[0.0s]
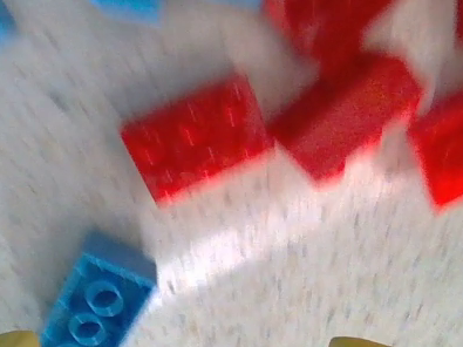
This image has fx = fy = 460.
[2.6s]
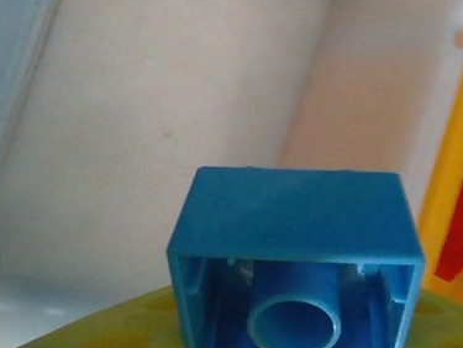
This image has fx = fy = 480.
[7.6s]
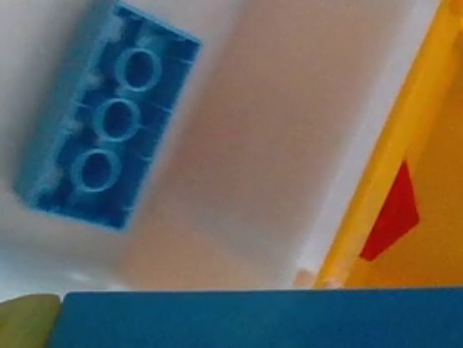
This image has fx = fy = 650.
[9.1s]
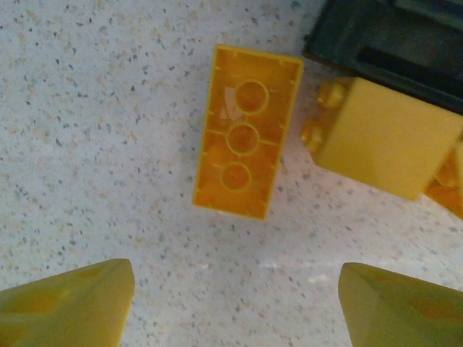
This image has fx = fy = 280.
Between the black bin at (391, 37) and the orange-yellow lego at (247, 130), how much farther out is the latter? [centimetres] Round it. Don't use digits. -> three centimetres
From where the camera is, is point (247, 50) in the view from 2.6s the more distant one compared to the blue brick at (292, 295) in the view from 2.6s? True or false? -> true
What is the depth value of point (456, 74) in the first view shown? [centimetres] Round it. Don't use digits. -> nineteen centimetres
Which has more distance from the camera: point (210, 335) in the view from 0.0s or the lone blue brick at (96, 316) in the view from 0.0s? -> point (210, 335) in the view from 0.0s
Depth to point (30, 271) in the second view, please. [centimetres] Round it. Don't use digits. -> eighteen centimetres
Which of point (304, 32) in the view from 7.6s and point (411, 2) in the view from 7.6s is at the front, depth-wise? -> point (411, 2) in the view from 7.6s
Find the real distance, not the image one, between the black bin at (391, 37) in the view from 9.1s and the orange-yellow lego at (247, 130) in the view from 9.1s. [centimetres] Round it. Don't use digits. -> six centimetres
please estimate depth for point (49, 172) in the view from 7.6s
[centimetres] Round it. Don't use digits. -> nineteen centimetres
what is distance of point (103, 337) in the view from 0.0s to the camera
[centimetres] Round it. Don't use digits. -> eighteen centimetres
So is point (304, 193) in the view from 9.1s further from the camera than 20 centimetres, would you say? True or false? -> false
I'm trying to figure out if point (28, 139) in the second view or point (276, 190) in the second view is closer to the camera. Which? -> point (276, 190) in the second view
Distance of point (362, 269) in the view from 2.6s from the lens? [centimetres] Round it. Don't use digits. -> seven centimetres
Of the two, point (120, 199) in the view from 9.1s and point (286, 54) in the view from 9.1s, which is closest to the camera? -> point (286, 54) in the view from 9.1s
